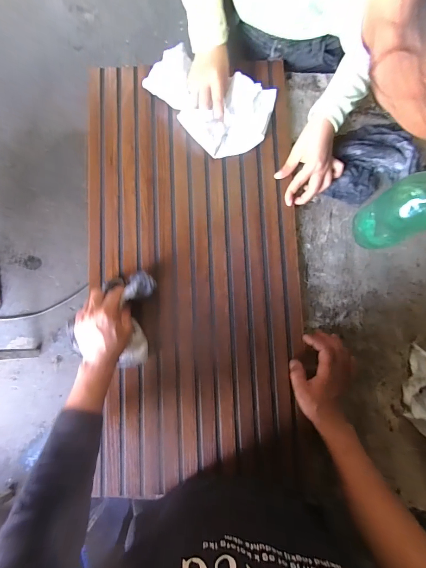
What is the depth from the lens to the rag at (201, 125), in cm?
48.6
